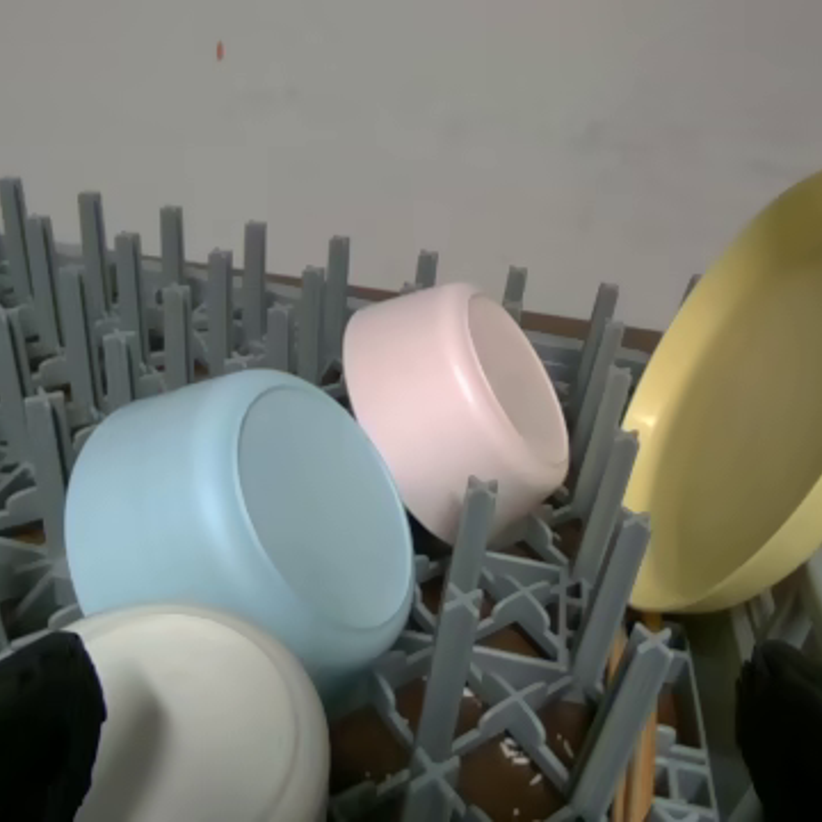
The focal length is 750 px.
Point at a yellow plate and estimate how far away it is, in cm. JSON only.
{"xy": [791, 361], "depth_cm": 29.8}
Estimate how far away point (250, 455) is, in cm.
20.6
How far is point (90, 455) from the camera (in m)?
0.211
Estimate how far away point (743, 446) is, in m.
0.306
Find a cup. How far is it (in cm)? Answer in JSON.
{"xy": [455, 407], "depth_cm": 27.5}
